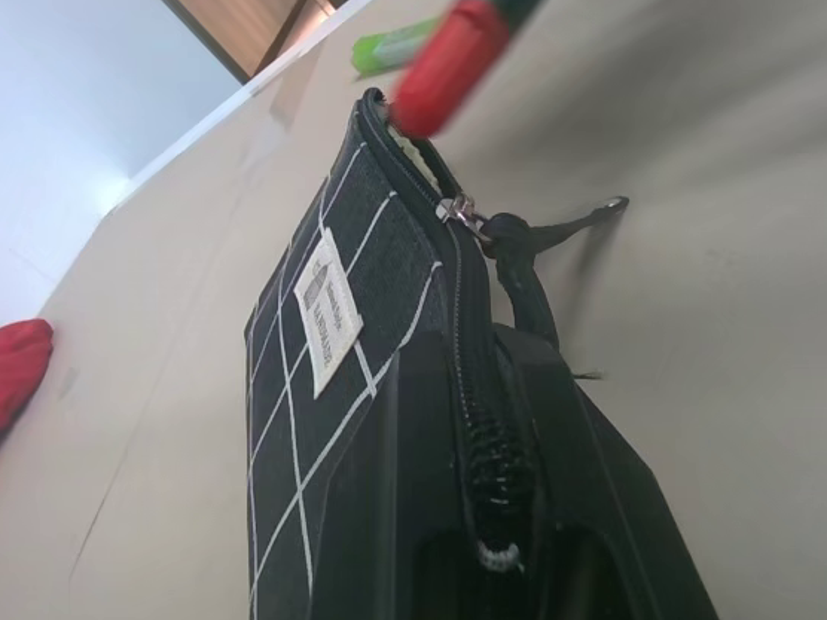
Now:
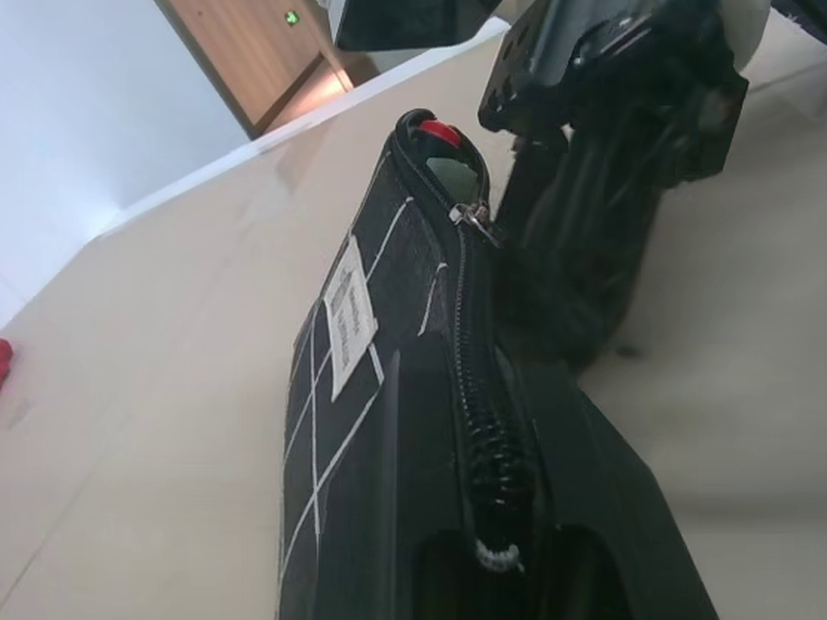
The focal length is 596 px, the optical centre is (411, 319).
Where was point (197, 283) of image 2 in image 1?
[209, 232]
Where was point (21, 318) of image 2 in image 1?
[55, 299]
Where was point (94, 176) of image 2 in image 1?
[97, 148]
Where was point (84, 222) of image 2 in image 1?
[96, 196]
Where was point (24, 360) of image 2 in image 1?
[64, 336]
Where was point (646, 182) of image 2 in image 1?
moved
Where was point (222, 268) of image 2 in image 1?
[231, 213]
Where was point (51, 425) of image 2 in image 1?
[96, 389]
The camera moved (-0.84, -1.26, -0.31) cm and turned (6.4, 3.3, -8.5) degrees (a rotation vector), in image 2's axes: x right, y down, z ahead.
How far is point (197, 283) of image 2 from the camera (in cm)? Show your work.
Same point in image 1: (209, 232)
Lens distortion: small
With the camera's turn undone = (209, 232) rotated by (-6.4, -3.3, 8.5) degrees = (183, 266)
Disparity in y = 266 - 283 = -17 px
Pixels from centre = 266 - 319 = -53 px
Depth = (focal length * move down - pixels from centre * move ahead) / disparity = (596 * (-1.26) - (-53) * (-0.31)) / (-17) = (-750.96 - 16.43) / (-17) = -767.39 / (-17) = 45.1 cm
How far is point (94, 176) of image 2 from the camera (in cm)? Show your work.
Same point in image 1: (97, 148)
Lens distortion: small
With the camera's turn undone = (97, 148) rotated by (-6.4, -3.3, 8.5) degrees = (86, 167)
Disparity in y = 167 - 176 = -9 px, too small to triangulate
Depth: about 87.9 cm
